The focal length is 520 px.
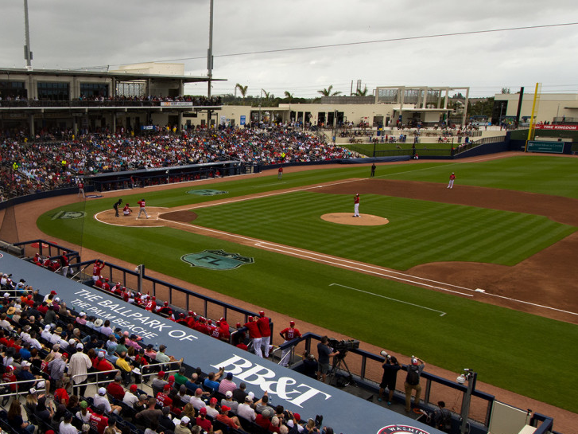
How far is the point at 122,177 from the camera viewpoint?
45305 mm

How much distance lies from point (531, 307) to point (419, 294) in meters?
3.97

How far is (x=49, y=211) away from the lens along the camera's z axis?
34.1m

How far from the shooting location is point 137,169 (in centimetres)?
4695

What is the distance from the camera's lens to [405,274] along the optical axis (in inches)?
886

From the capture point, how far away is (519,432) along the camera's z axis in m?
10.3

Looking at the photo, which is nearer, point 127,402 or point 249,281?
point 127,402

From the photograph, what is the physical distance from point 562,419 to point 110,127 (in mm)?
52983

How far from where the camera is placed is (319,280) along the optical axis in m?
21.5

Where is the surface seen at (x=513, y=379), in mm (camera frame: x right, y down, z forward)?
(6080, 4396, 14065)

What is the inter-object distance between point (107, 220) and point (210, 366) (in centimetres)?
2184

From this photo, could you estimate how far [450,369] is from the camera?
14.5 m

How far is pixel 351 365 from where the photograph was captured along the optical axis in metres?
14.5

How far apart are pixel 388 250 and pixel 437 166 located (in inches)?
1671

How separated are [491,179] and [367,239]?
100.0ft

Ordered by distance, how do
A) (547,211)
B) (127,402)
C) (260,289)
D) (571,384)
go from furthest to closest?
(547,211) > (260,289) > (571,384) > (127,402)

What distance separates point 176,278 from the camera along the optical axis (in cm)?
2123

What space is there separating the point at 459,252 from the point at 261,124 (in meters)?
52.9

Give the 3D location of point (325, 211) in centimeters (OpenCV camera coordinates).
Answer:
(250, -36, 3574)

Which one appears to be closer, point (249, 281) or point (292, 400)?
point (292, 400)

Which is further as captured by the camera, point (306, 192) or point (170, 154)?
point (170, 154)

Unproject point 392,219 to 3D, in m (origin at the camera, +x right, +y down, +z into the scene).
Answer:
(6.62, 0.18, 33.52)

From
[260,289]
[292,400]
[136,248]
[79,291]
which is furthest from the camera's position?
[136,248]
